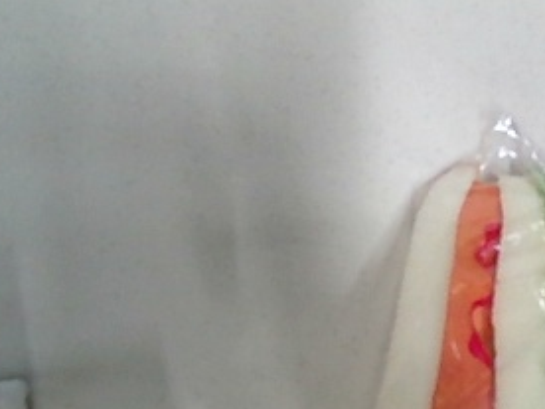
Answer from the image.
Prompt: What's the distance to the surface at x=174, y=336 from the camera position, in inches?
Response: 7.9 inches

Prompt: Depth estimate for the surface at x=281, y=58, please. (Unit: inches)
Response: 8.0 inches

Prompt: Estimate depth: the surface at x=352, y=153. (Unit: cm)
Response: 19.9 centimeters

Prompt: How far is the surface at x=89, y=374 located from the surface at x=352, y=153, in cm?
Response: 8.6 centimeters

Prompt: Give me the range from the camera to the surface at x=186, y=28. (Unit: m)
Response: 0.204 meters

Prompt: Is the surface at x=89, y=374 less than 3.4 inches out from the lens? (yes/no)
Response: No

